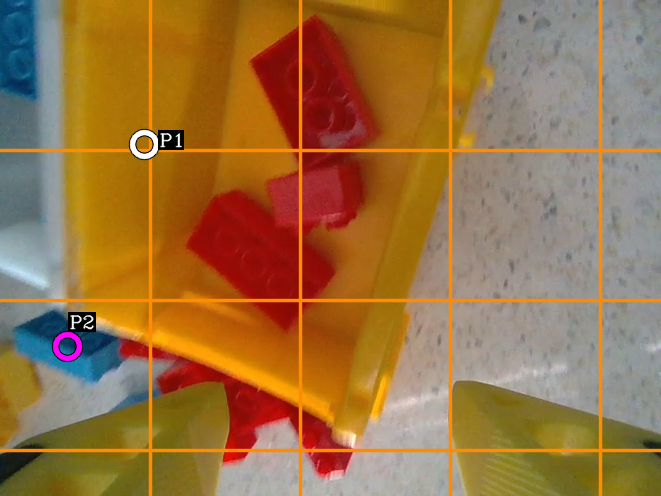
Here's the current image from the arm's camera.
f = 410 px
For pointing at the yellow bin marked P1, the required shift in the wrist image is up.
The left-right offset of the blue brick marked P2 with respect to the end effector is 165 millimeters left.
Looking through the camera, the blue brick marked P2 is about 247 millimeters away.
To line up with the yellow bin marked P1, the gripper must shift left.
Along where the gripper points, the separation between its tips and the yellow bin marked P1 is 87 millimeters.
